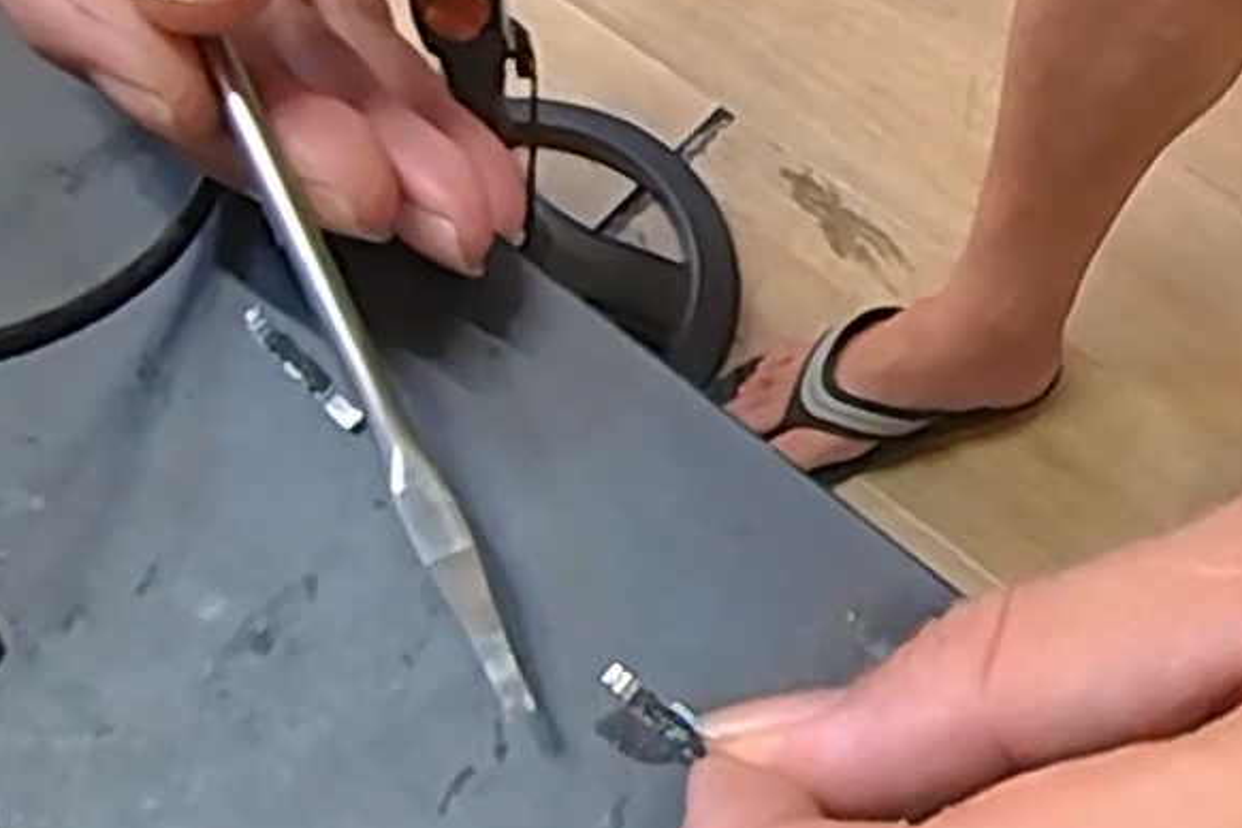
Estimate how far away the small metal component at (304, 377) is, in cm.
20.3
